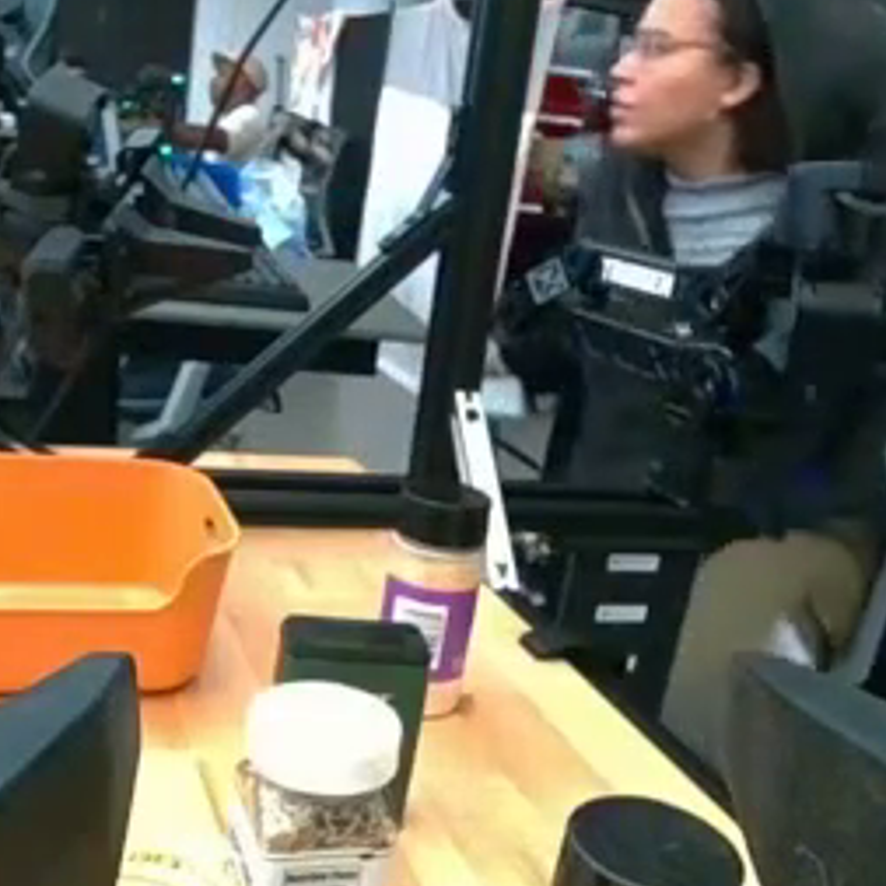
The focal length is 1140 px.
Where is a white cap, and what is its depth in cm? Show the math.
Location: (323, 744)
Endpoints: (246, 731), (399, 748)
Span in pixels = √((399 − 246)² + (748 − 731)²) = 154 px
Actual span ≈ 4.3 cm
Distance from the camera = focal length × actual span / span in pixels = 1140 × 4.3 / 154 = 31.8 cm
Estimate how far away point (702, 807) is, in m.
0.504
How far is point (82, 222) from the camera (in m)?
0.598
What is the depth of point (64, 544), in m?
0.651
